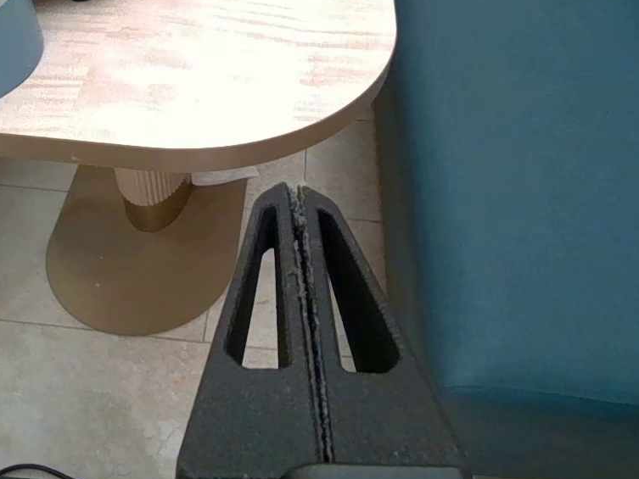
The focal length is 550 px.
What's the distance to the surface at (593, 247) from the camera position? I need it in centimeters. ~68.9 cm
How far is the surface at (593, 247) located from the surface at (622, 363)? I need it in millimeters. ~142 mm
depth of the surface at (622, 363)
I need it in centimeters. ~61.4 cm
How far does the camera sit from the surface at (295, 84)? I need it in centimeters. ~32.5 cm
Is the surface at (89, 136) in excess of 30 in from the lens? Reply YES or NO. NO
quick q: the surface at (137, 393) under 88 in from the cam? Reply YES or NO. YES
